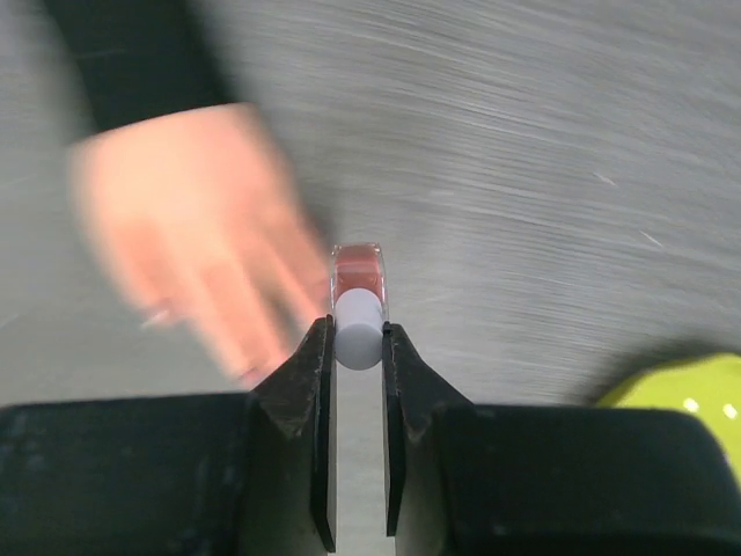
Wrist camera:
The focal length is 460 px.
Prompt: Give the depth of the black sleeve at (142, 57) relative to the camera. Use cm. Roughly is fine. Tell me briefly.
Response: The depth of the black sleeve at (142, 57) is 18 cm.

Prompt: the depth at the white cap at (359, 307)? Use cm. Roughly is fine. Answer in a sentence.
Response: The white cap at (359, 307) lies at roughly 14 cm from the camera.

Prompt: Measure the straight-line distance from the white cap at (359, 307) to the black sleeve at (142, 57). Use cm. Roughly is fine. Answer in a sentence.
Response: The straight-line distance between the white cap at (359, 307) and the black sleeve at (142, 57) is 14 cm.

